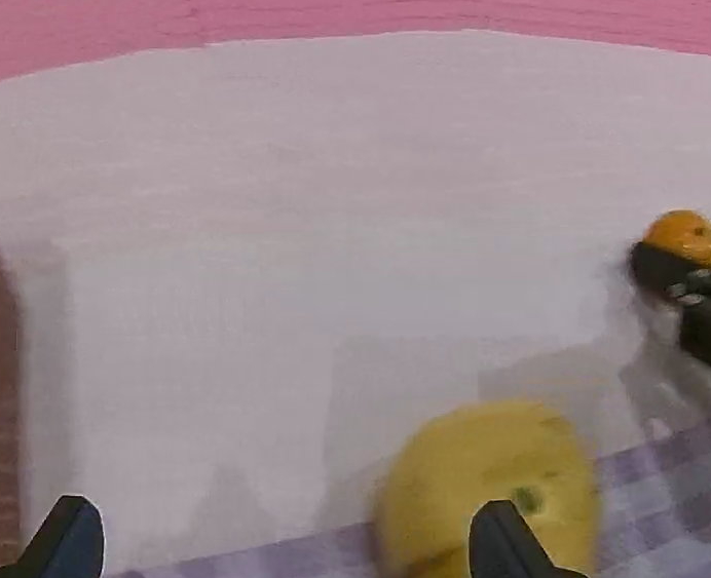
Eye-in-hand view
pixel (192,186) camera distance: 25.3 centimetres
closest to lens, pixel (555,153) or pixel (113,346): pixel (113,346)
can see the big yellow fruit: yes
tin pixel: not in the image
